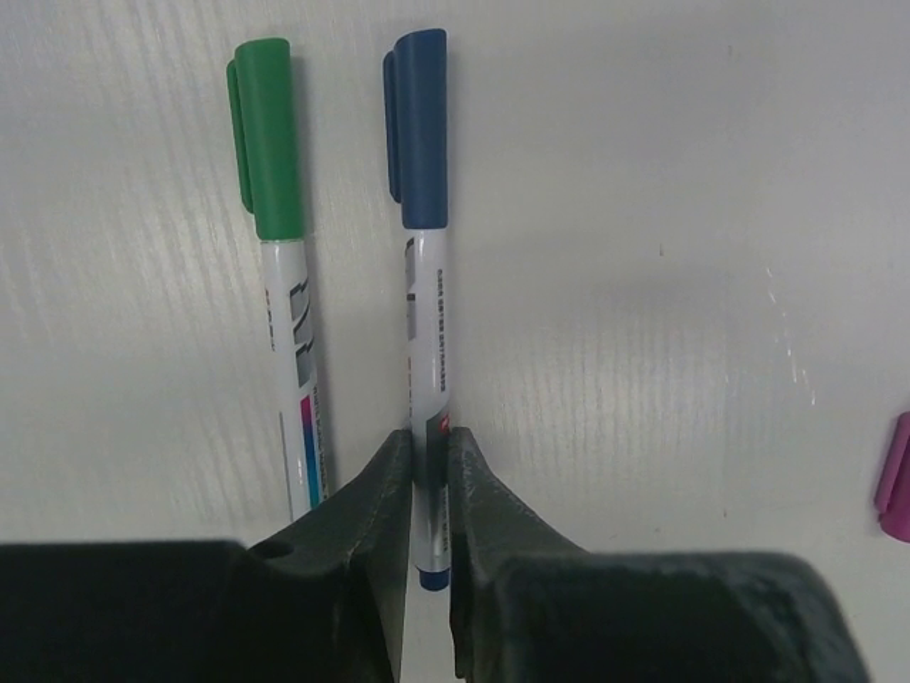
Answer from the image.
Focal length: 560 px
- Move the green cap seen at <268, 135>, not the camera: which way, horizontally, gets it centred in the image?
- right
- From the camera's view, to reach the green cap seen at <268, 135>, which way must the blue cap seen at <418, 128> travel horizontally?
- left
